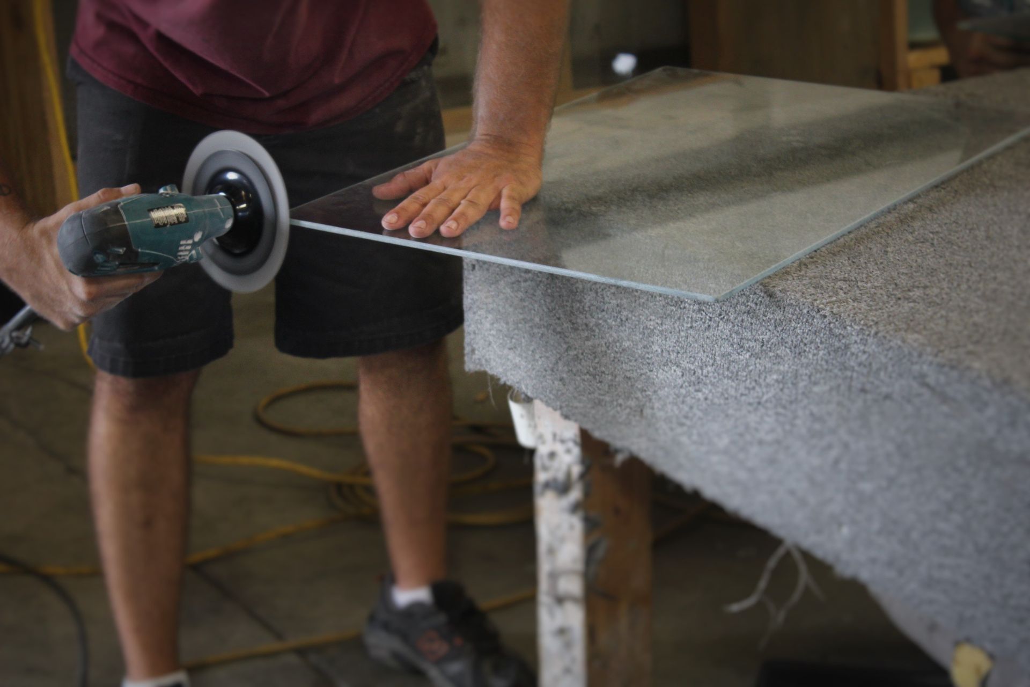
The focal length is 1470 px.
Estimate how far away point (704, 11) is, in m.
2.102
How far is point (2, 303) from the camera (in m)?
1.781
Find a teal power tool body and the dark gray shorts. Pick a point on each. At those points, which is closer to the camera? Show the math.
Teal power tool body: at (142, 233), depth ~ 152.3 cm
Dark gray shorts: at (313, 265), depth ~ 185.5 cm
Comparison: 152.3 < 185.5
Closer to the camera: teal power tool body
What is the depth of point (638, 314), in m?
1.634
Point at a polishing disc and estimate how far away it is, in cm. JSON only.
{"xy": [260, 195], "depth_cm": 168.1}
